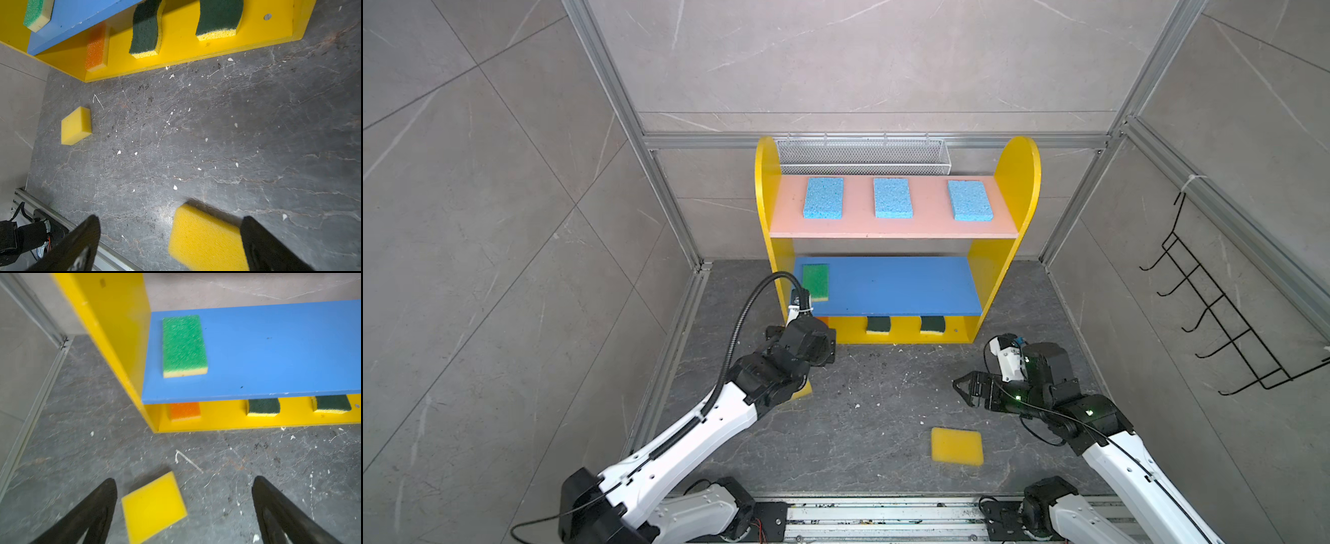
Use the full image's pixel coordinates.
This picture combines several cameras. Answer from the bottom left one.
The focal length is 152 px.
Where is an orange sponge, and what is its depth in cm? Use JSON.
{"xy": [185, 411], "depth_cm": 33.6}
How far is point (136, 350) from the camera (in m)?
0.212
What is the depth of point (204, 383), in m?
0.232
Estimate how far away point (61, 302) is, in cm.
46.0
